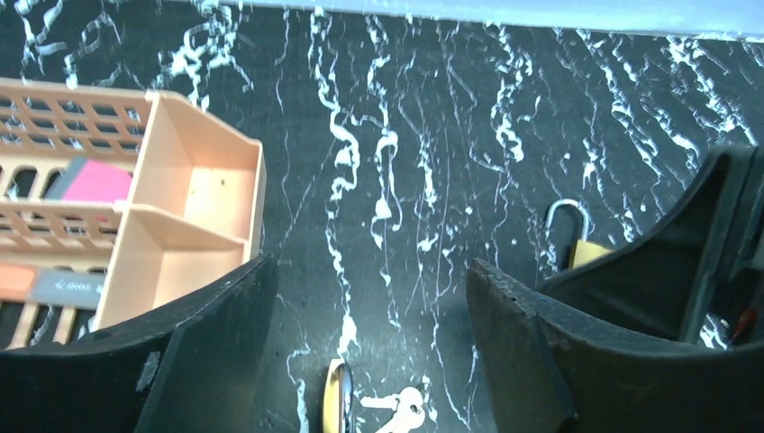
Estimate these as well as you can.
In a straight line, how far is the padlock at pixel (585, 248) from the fingertips in cm? Return JSON. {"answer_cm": 26.9}
